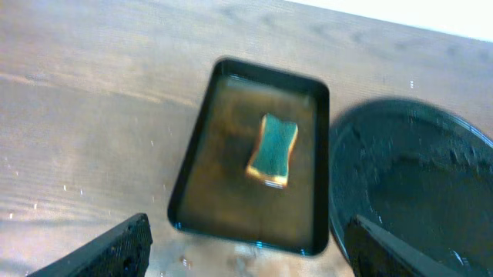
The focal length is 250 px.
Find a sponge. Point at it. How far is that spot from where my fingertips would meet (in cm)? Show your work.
Where the fingertips would meet: pixel (246, 227), depth ≈ 9.5 cm
Sponge: pixel (267, 168), depth ≈ 32.4 cm
Ahead = object depth − fingertip depth = 32.4 − 9.5 = 22.9 cm
Right of the fingertips ≈ 2.5 cm
Down from the fingertips ≈ 0.4 cm
Distance = √(ahead² + right² + down²) = √(22.9² + 2.5² + 0.4²) = 23.0 cm
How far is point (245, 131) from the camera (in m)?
0.376
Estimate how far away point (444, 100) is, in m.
0.486
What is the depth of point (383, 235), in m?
0.075
